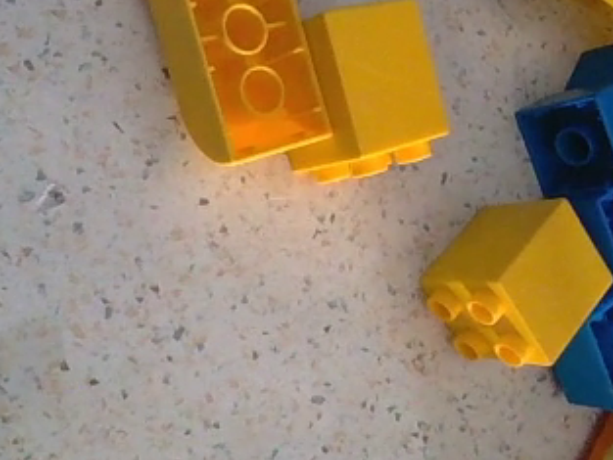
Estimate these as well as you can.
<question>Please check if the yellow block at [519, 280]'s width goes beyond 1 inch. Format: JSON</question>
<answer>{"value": true}</answer>
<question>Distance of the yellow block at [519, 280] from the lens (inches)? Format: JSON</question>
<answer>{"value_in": 8.3}</answer>
